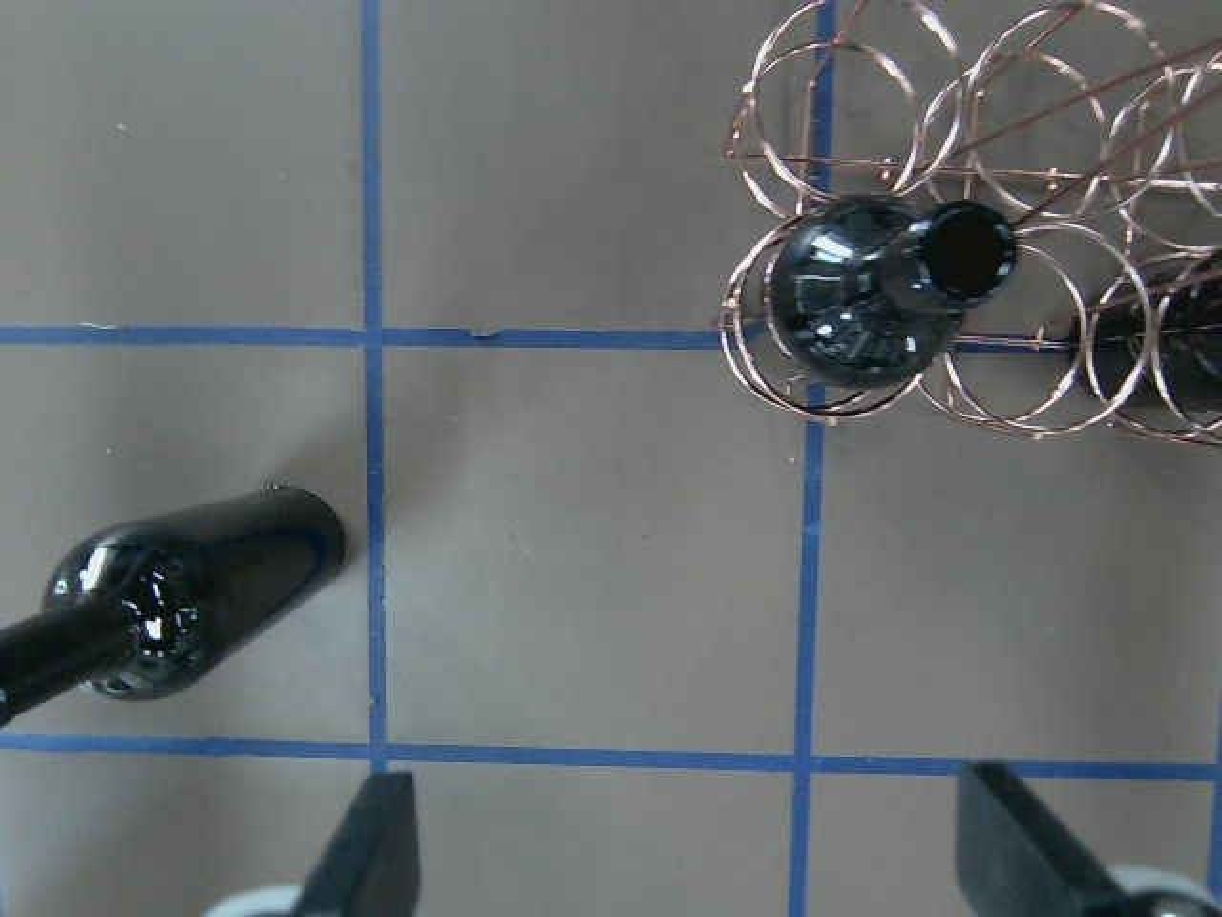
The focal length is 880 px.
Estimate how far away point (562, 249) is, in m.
0.48
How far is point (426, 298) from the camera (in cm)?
48.5
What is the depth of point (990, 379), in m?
0.48
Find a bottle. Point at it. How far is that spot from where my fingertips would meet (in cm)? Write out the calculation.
Where the fingertips would meet: pixel (681, 784), depth ≈ 16.0 cm
Bottle: pixel (159, 597), depth ≈ 33.7 cm
Forward = object depth − fingertip depth = 33.7 − 16.0 = 17.7 cm
Right of the fingertips ≈ -18.7 cm
Down from the fingertips ≈ -0.5 cm
Straight-line distance = √(forward² + right² + down²) = √(17.7² + (-18.7)² + (-0.5)²) = 25.8 cm
